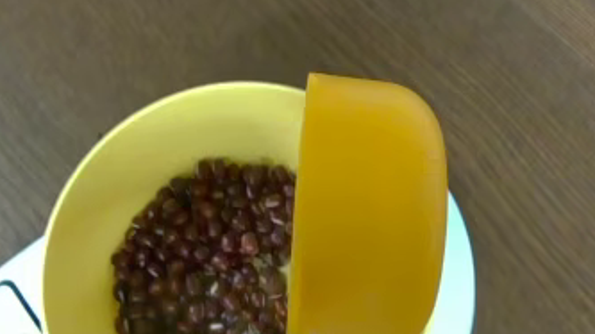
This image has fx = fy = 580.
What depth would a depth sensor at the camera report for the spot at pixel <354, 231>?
Maybe 4.2 inches.
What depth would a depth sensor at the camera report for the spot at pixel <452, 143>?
Maybe 11.1 inches.
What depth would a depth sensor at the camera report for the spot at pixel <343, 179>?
Maybe 4.3 inches.
